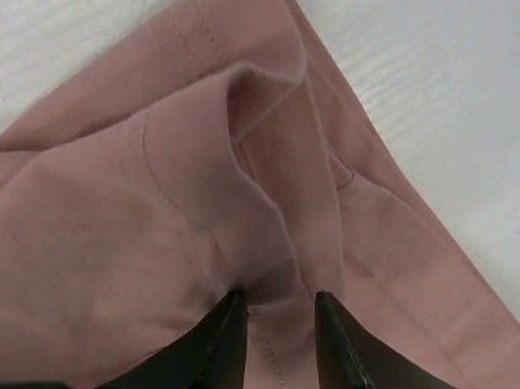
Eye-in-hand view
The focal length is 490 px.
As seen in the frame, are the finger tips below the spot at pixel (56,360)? No.
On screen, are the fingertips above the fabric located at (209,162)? No.
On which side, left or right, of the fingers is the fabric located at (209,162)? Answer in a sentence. The side of the gripper that the fabric is on is the left.
